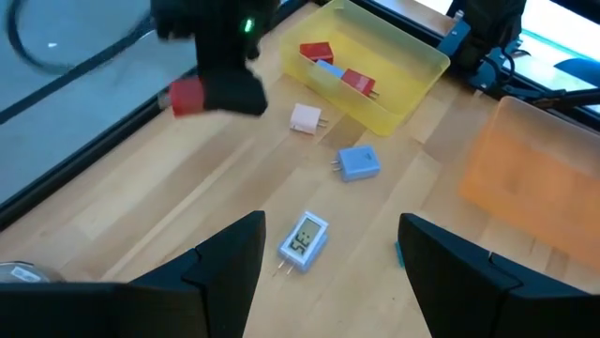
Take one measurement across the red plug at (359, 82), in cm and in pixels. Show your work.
Actual size ≈ 5.8 cm
Opposite edges: (343, 74), (372, 88)
Apparent size = √((372 − 343)² + (88 − 74)²) = 32 px
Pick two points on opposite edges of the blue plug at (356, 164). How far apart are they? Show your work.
Actual size ≈ 4.8 cm
Opposite edges: (353, 148), (359, 178)
Apparent size = √((359 − 353)² + (178 − 148)²) = 31 px
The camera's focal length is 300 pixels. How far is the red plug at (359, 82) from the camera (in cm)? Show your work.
Depth = focal length × actual size ÷ apparent size = 300 × 5.8 ÷ 32 = 54.4 cm
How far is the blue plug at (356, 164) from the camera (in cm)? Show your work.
Depth = focal length × actual size ÷ apparent size = 300 × 4.8 ÷ 31 = 46.5 cm
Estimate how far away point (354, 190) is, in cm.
46.4
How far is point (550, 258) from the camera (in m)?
0.436
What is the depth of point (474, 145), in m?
0.525
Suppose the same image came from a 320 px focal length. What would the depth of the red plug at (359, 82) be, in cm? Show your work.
Depth = focal length × actual size ÷ apparent size = 320 × 5.8 ÷ 32 = 58.0 cm
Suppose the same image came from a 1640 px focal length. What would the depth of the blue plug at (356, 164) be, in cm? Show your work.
Depth = focal length × actual size ÷ apparent size = 1640 × 4.8 ÷ 31 = 253.9 cm
